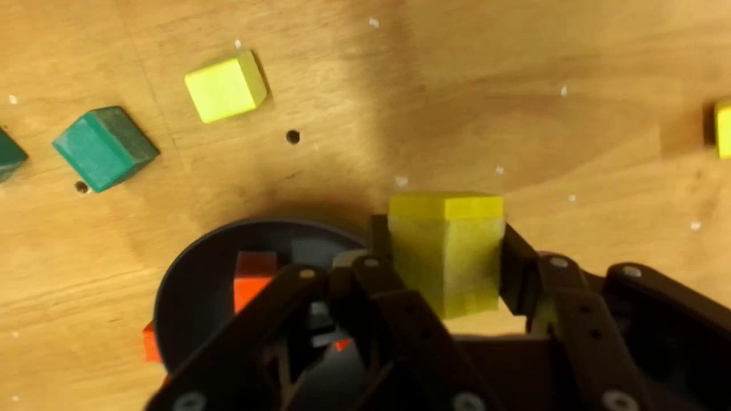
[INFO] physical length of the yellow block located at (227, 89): 1.6 in
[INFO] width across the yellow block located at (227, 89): 1.1 in
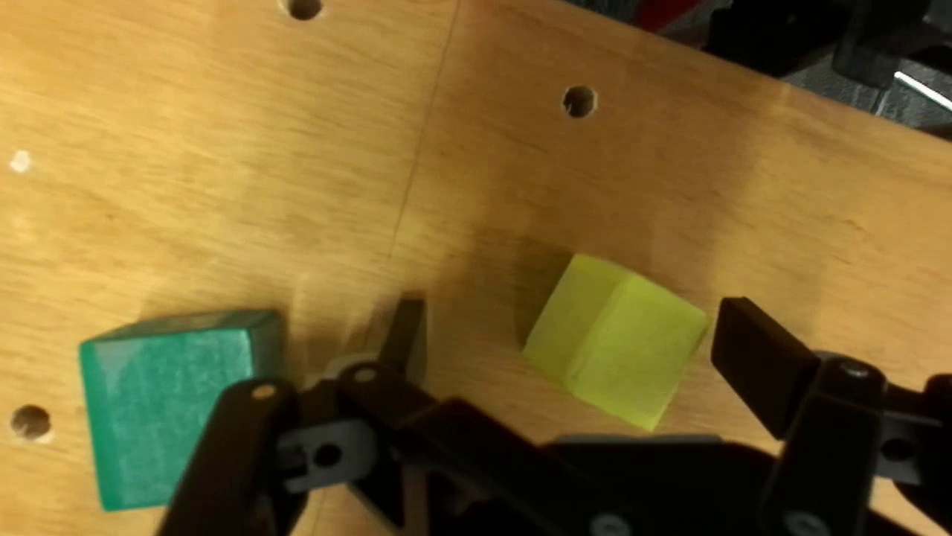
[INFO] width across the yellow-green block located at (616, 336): 1.6 in
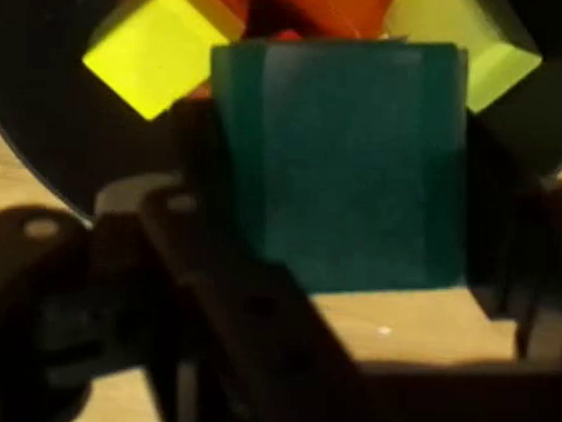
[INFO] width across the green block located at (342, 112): 1.4 in
